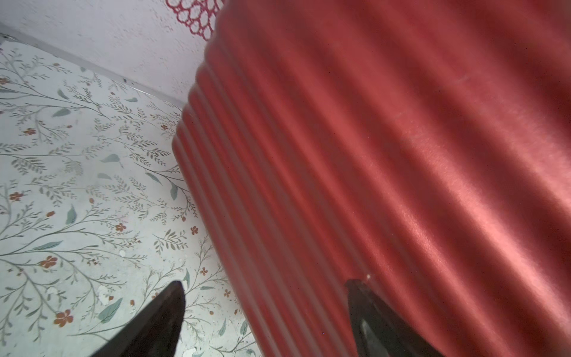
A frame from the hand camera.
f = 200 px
Given the gripper's current pointing direction, how far ahead of the fingertips is the suitcase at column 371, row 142? A rough figure will do. Reply in plain English.

0.06 m in the pointing direction.

what's the side-to-side gap from the fingers to the suitcase
A rough figure will do. Reply in plain English.

0.07 m to the right or so.

